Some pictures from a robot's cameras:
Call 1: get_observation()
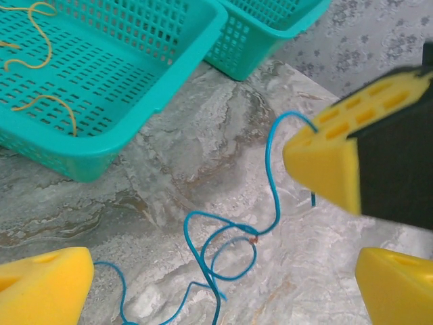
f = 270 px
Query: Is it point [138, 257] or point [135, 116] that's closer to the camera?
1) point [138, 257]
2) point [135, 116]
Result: 2) point [135, 116]
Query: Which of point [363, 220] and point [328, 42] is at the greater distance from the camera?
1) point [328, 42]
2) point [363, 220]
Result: 1) point [328, 42]
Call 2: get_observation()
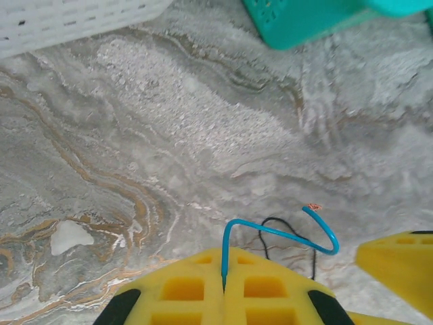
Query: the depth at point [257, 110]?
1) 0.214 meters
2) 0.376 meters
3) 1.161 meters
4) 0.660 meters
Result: 1) 0.214 meters
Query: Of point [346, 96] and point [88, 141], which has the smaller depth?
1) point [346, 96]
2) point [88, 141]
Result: 2) point [88, 141]
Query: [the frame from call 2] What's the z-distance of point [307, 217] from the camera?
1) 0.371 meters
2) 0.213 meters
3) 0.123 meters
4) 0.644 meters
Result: 2) 0.213 meters
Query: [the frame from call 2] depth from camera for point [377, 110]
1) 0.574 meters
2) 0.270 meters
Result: 2) 0.270 meters
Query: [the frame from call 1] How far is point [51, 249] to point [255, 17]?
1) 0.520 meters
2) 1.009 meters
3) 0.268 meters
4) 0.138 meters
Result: 1) 0.520 meters
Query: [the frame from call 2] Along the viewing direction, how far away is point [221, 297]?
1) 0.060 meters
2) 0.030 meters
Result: 1) 0.060 meters
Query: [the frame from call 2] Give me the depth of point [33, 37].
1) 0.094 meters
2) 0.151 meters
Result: 2) 0.151 meters
